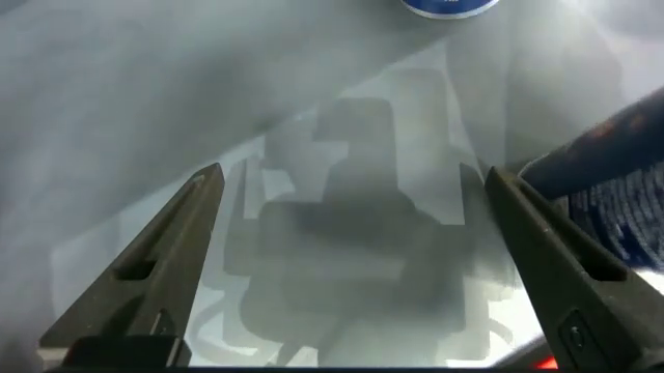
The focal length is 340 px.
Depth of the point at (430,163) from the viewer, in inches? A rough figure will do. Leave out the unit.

6

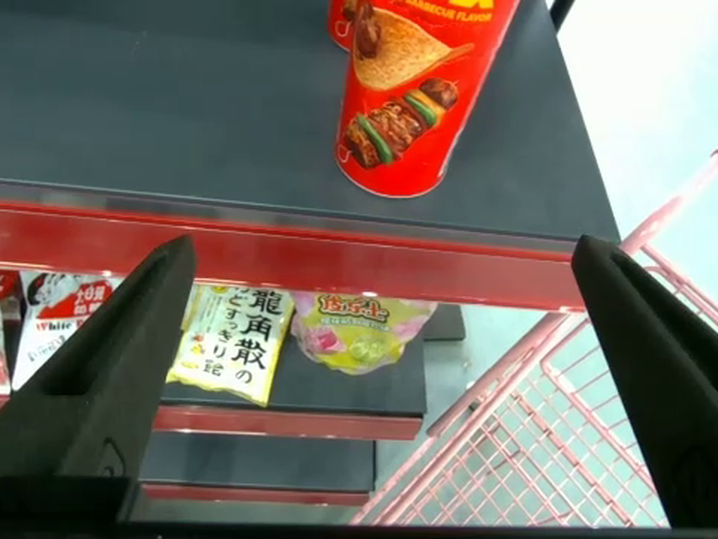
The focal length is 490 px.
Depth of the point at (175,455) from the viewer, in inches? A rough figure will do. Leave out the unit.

37

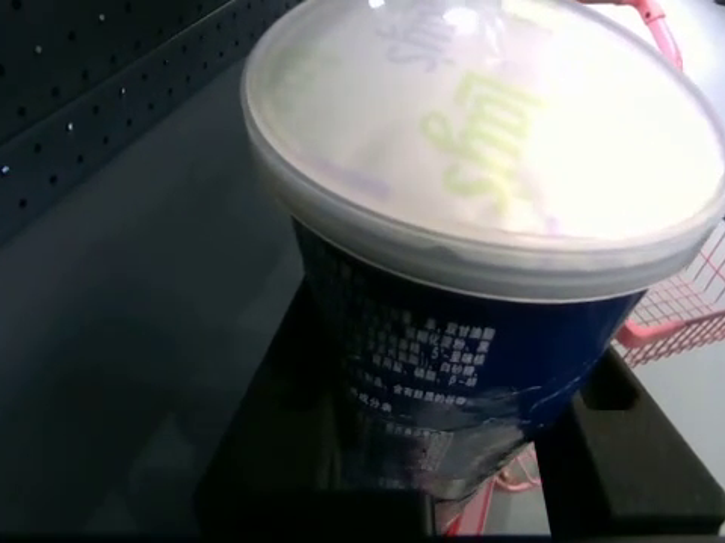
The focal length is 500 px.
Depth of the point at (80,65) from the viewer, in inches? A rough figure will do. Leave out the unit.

13

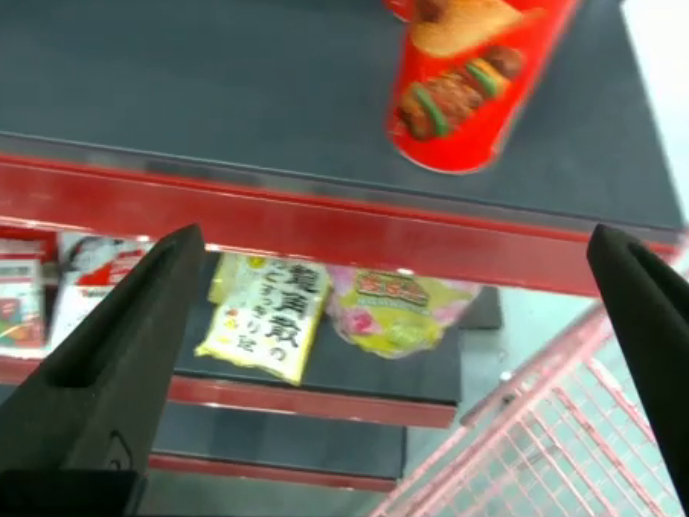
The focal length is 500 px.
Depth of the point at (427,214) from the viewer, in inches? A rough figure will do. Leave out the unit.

10

